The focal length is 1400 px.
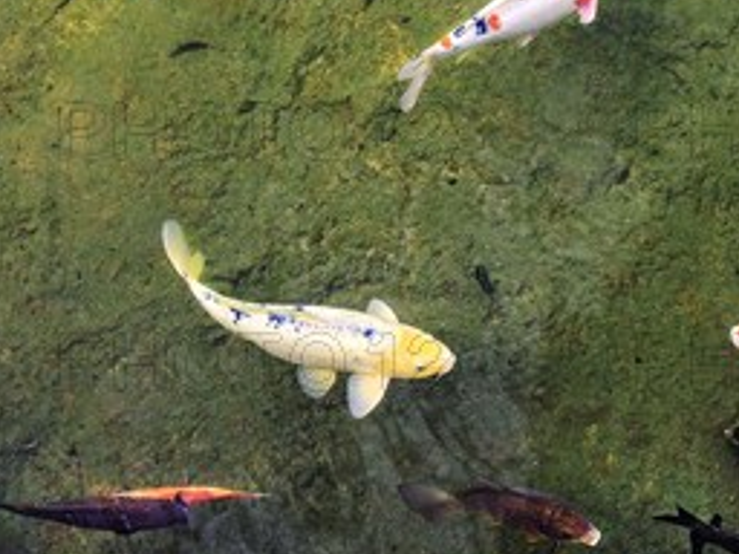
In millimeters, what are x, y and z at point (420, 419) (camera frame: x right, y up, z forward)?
(158, -447, 4440)

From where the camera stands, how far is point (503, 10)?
4266mm

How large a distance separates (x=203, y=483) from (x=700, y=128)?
195 cm

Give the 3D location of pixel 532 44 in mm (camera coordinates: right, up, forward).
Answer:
(531, 758, 4542)

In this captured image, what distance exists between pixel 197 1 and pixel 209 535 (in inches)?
68.0

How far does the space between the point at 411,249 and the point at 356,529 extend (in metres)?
0.90

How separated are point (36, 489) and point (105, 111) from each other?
1235 mm

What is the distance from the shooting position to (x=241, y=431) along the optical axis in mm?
4470

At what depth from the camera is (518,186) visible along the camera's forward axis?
4513 mm

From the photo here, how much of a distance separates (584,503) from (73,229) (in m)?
1.85

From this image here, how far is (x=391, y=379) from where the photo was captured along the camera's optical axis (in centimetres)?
437

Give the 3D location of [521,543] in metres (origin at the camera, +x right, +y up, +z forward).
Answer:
(0.47, -0.83, 4.43)

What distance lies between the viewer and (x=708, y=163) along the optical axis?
14.8 feet

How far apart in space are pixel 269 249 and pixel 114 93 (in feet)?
2.40

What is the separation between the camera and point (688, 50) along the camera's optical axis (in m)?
4.53

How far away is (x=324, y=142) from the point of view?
4531 mm

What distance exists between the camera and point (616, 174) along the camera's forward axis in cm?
451

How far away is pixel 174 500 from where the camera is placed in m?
4.34
